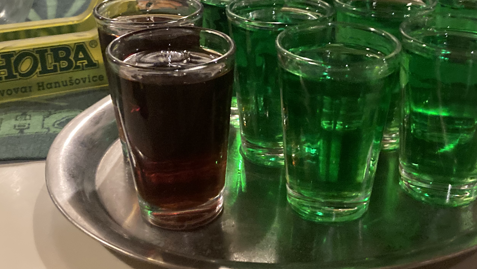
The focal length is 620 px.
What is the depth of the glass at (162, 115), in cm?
23.3
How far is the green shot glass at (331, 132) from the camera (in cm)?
23.8
